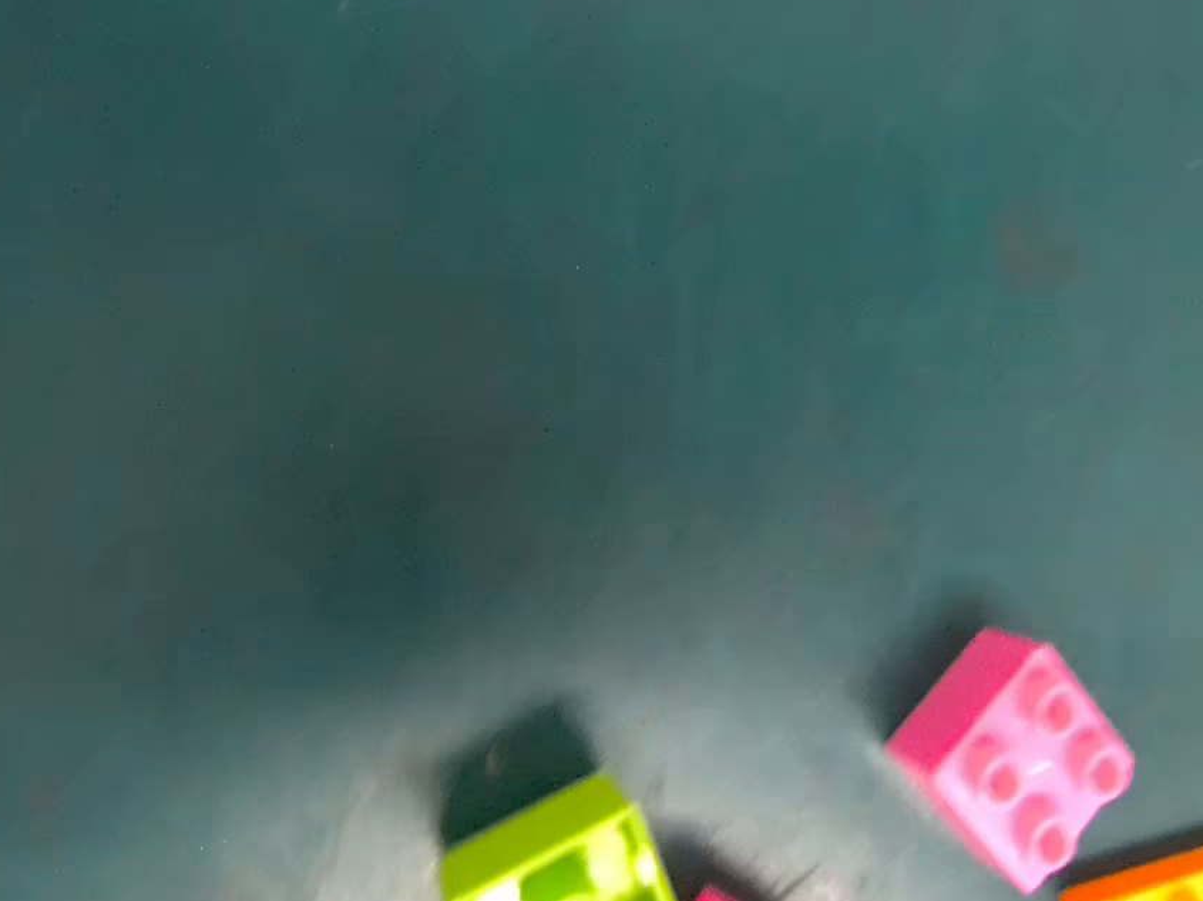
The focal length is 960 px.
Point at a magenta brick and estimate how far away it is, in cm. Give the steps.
Position in the image: (1012, 752)
Opposite edges: (950, 822), (1083, 689)
Span in the image = √((1083 - 950)² + (822 - 689)²) = 188 px
True span ≈ 3.3 cm
Depth = focal length · true span / span in the image = 960 · 3.3 / 188 = 16.9 cm
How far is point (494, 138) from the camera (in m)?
0.156
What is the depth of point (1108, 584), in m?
0.196
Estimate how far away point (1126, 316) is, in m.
0.195
